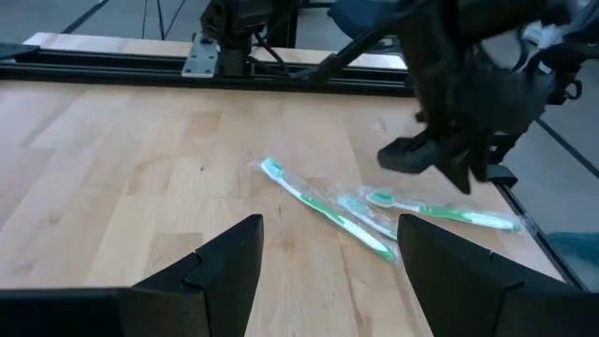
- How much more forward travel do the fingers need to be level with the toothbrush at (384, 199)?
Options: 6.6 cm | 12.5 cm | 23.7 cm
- 23.7 cm
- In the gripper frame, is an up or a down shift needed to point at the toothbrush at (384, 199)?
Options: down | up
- down
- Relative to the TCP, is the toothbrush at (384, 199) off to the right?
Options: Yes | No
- Yes
